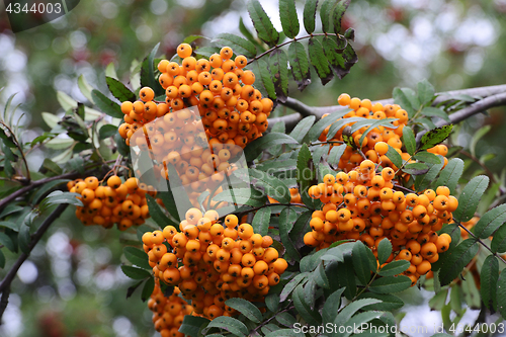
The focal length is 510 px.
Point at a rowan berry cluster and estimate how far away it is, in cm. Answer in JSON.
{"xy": [383, 217], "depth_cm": 30.6}
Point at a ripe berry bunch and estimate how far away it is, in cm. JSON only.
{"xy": [206, 94], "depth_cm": 31.5}
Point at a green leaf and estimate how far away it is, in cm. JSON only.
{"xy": [489, 281], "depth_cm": 32.5}
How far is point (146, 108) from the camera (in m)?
0.320
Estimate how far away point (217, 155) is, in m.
0.333
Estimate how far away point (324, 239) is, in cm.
30.9
